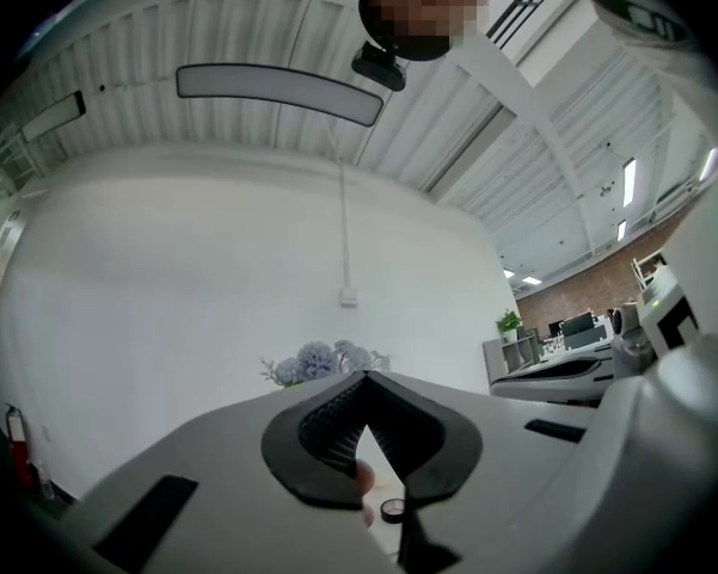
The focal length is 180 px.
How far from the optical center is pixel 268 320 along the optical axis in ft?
2.37

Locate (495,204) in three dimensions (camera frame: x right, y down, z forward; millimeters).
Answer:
(1786, -1078, 1883)

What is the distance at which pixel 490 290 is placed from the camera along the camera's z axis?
1556mm

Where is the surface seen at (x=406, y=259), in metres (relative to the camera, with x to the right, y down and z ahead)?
(0.326, -0.187, 1.193)

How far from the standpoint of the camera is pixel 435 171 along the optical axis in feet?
5.15

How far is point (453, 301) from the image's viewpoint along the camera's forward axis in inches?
48.84

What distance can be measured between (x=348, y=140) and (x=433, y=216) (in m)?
1.05

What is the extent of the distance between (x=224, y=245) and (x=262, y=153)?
0.81m

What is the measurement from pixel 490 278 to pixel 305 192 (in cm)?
190.4

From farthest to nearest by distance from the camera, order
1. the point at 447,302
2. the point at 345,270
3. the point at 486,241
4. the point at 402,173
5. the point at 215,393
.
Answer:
the point at 486,241 > the point at 402,173 > the point at 447,302 > the point at 345,270 > the point at 215,393

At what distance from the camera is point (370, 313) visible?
93.4cm

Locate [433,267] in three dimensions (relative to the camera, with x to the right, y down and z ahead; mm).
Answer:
(553, -142, 1279)

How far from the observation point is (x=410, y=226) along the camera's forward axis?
1.35m

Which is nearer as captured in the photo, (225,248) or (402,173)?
(225,248)

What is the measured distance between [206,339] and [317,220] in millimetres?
821

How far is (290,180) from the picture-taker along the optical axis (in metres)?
1.04

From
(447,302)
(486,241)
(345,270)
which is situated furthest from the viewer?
(486,241)

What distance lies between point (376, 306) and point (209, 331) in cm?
79.0

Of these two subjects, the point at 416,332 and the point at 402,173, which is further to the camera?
the point at 402,173

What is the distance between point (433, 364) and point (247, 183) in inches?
61.08

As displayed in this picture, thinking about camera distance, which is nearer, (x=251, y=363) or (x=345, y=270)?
(x=251, y=363)

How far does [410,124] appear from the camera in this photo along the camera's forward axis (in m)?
1.22

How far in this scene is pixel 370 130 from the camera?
1263 millimetres
